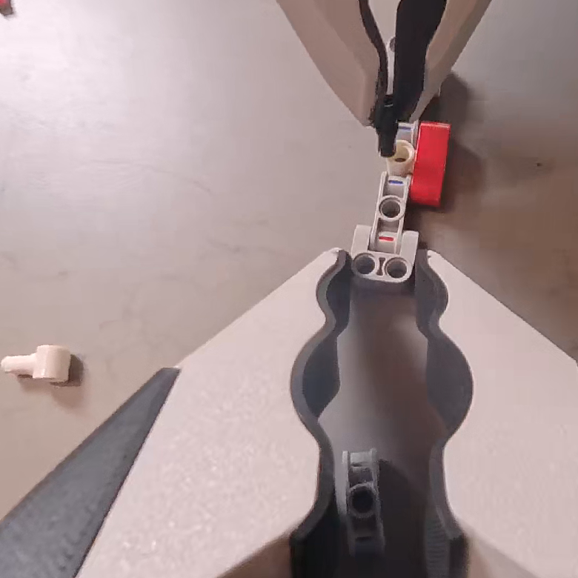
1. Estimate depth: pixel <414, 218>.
16 cm.
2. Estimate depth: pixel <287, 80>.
18 cm.
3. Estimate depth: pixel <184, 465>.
8 cm.
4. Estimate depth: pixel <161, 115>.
18 cm.
